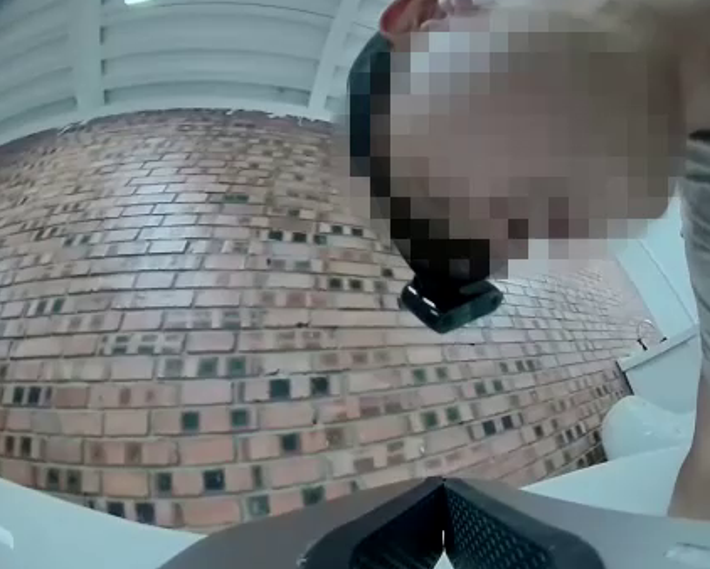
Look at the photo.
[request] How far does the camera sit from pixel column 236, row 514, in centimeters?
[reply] Around 38.8cm
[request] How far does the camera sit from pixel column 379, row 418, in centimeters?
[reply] Around 55.9cm
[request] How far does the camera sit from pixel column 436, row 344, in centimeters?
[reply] Around 72.4cm
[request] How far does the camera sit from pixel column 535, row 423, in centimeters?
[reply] Around 60.1cm
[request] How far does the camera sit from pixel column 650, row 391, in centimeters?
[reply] Around 66.6cm
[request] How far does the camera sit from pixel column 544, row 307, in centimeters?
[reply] Around 99.1cm
